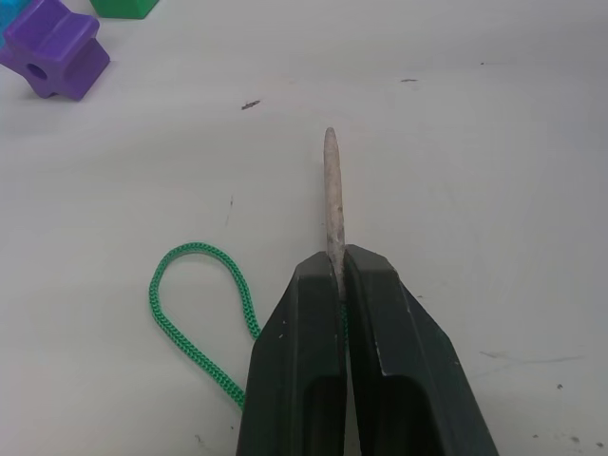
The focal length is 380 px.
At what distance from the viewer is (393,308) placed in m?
0.068

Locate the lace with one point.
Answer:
[169, 329]

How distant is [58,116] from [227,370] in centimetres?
13.7

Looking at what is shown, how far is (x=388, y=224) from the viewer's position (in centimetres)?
10.9

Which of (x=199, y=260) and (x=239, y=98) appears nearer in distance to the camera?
(x=199, y=260)

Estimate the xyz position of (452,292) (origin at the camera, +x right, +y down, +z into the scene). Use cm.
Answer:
(4.0, 1.7, 9.7)

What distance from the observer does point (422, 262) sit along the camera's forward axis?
0.336 feet

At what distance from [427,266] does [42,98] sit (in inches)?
7.02

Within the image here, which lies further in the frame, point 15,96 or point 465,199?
point 15,96

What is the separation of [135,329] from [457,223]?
0.095m

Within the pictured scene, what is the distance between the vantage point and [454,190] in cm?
11.3

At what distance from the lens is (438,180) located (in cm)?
11.6

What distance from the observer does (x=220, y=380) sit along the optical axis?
91mm

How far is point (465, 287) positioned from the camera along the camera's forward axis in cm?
9.8

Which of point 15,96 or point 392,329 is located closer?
point 392,329

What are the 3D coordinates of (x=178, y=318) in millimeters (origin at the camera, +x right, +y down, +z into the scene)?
(-34, 25, 102)

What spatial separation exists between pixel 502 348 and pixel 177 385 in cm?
7.9

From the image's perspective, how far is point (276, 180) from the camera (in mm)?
122
